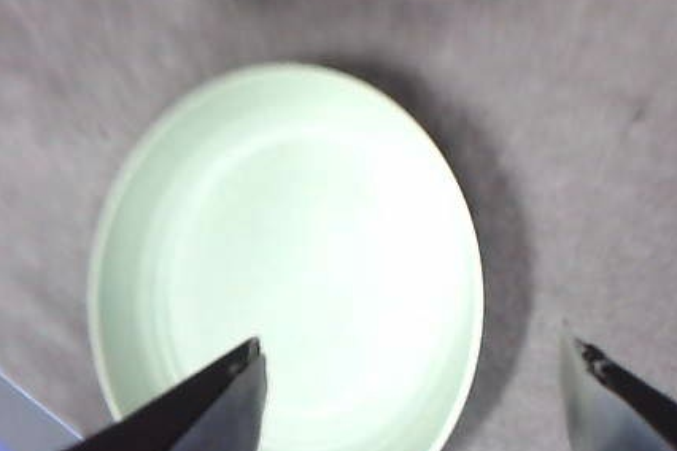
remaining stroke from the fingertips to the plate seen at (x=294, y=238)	19 centimetres
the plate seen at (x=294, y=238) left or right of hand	left
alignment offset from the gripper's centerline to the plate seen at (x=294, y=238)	left by 6 centimetres, down by 6 centimetres
